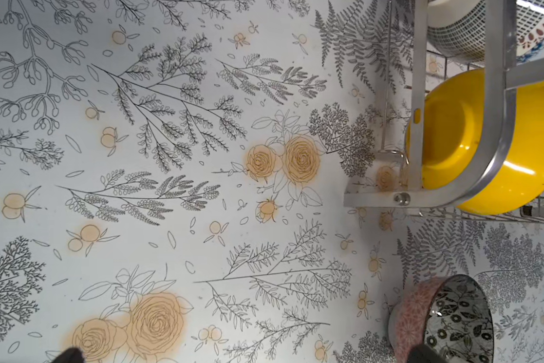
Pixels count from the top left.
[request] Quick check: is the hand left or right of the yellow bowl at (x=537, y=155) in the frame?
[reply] left
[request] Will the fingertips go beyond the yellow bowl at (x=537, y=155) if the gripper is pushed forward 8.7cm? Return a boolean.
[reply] false
